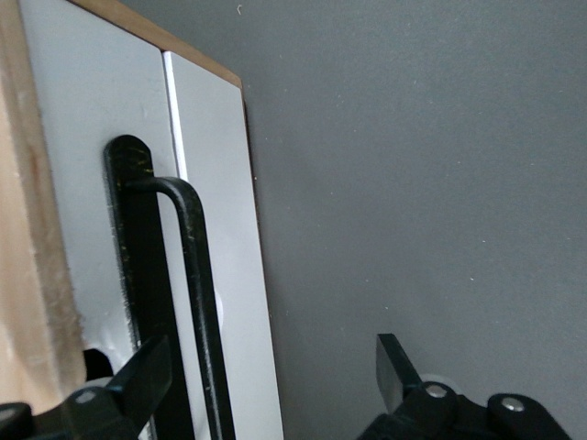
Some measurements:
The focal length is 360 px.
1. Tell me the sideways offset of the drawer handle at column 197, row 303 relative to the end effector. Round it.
I need to move sideways to line up with the drawer handle at column 197, row 303, and the move is 4 centimeters left.
